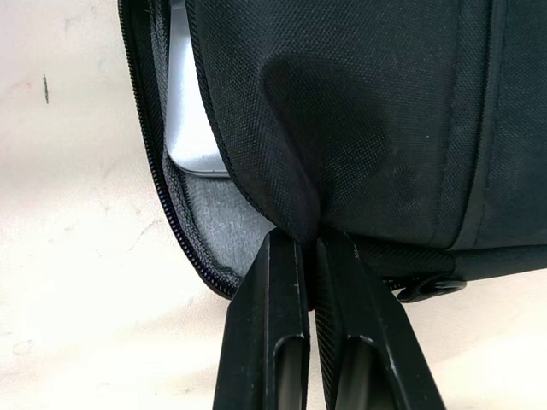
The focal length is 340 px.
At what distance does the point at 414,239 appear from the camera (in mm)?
105

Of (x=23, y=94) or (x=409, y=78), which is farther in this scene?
(x=23, y=94)

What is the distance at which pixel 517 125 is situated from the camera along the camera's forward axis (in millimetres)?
101

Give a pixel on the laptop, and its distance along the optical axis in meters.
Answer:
[194, 119], 0.109 meters

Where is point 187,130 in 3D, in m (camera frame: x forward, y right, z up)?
(0.108, -0.028, 0.023)

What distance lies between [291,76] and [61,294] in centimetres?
12.0

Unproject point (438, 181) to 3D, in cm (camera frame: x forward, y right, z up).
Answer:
(10.0, 5.0, 0.6)

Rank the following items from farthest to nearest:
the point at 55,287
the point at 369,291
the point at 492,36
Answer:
the point at 55,287 → the point at 492,36 → the point at 369,291

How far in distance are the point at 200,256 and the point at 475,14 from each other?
0.362 ft

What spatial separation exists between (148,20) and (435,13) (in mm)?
95

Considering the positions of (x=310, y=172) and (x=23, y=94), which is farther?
(x=23, y=94)

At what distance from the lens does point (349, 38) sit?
7.7 centimetres

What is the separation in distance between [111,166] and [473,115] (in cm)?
13.1

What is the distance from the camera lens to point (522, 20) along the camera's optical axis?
0.324ft

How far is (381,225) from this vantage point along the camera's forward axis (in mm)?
100

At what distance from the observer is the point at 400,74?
0.086m

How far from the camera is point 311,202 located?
0.279 feet

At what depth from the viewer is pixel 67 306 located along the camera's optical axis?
128 mm
